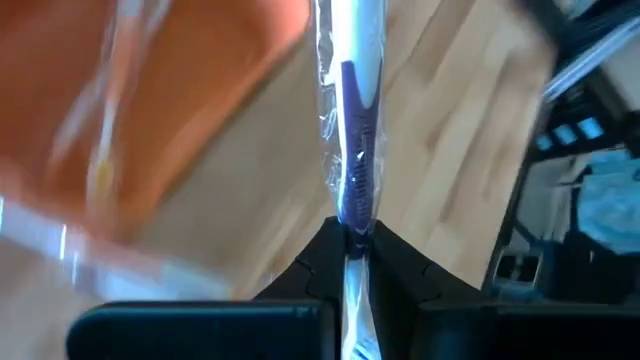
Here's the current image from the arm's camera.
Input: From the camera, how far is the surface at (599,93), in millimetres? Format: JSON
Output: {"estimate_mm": 584}
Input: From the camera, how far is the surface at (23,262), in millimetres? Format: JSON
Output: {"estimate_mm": 183}
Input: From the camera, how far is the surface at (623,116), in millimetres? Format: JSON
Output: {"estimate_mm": 604}
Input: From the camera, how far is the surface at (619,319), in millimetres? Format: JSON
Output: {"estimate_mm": 35}
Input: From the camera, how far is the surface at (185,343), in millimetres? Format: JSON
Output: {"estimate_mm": 36}
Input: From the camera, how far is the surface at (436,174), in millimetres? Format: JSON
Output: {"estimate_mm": 362}
